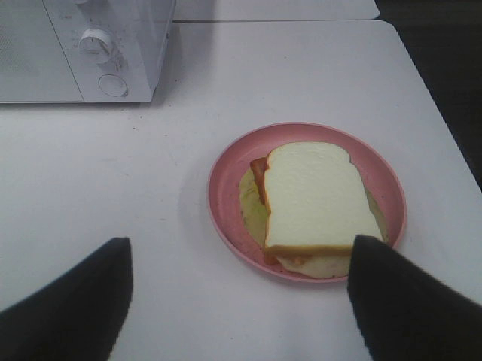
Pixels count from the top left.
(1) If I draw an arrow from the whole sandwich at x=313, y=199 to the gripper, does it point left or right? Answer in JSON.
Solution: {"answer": "left"}
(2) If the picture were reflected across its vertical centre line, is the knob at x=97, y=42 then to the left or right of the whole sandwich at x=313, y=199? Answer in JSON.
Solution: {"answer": "right"}
